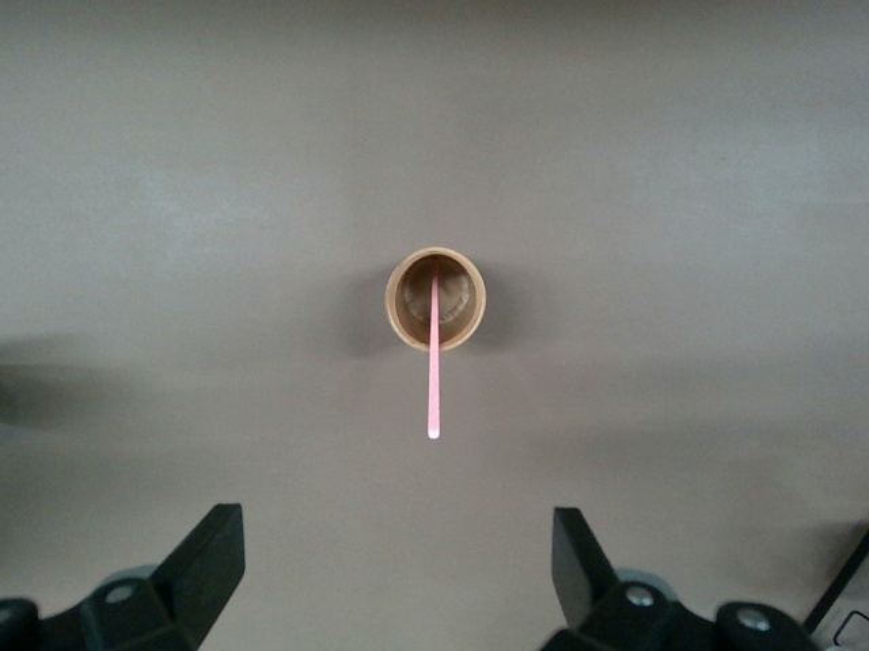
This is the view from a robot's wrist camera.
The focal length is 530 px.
tool tip to the chopstick at (435,380):
23.1 cm
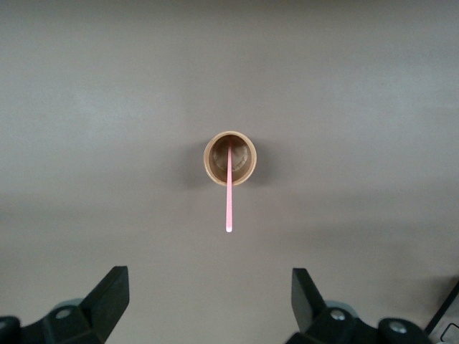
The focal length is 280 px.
tool tip to the chopstick at (229,190):
24.7 cm
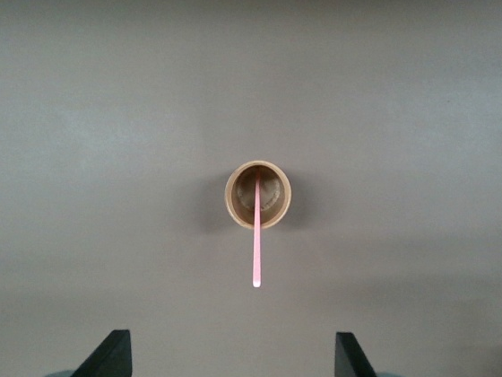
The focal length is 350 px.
tool tip to the chopstick at (257,243):
23.5 cm
